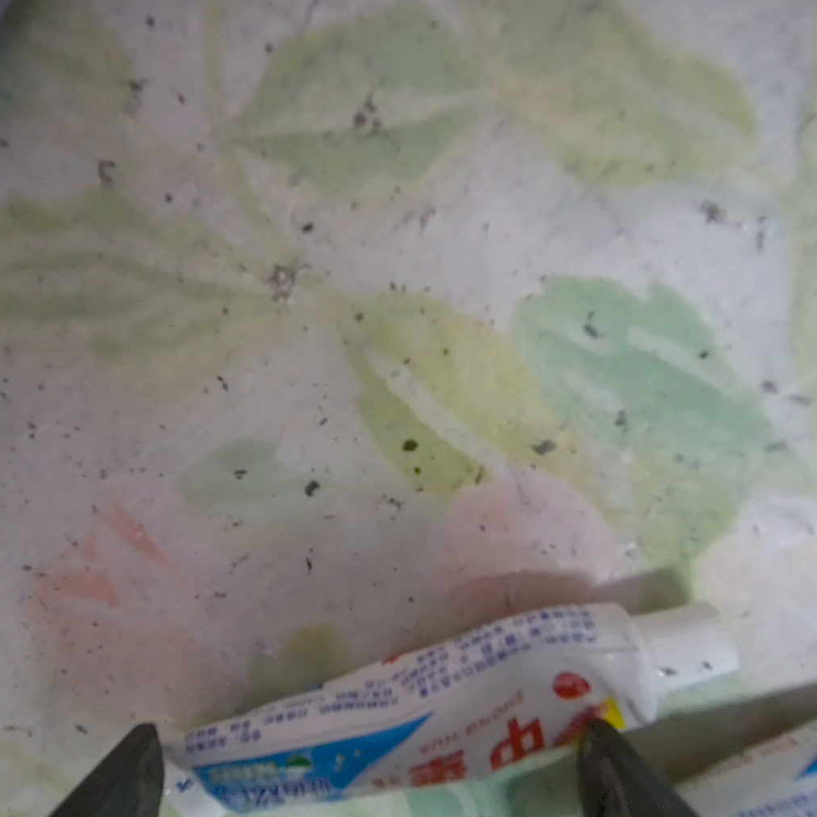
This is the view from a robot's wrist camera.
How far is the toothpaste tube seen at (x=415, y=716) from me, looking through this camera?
about 9.3 centimeters

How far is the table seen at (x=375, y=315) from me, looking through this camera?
about 8.9 centimeters

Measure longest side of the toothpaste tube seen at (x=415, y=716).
about 10.5 centimeters

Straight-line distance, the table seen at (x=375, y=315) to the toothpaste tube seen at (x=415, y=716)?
about 6.4 centimeters

